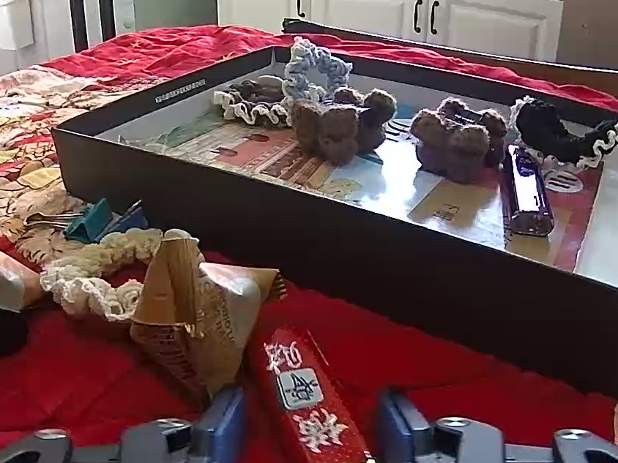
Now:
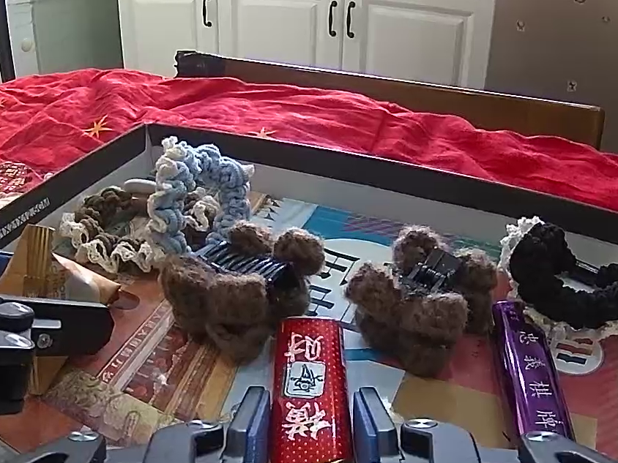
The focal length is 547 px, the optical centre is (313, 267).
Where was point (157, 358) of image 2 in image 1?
[282, 161]
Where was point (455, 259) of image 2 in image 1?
[479, 113]
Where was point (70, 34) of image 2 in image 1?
[169, 17]
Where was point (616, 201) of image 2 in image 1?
out of view
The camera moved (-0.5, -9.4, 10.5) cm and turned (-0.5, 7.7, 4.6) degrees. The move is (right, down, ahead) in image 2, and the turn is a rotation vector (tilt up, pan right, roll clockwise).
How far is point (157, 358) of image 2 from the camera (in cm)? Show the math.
Same point in image 1: (282, 161)
Lens distortion: too large to triangulate
Depth ~ 19.6 cm
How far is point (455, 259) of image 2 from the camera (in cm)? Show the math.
Same point in image 1: (479, 113)
Lens distortion: too large to triangulate
Depth ~ 20.0 cm
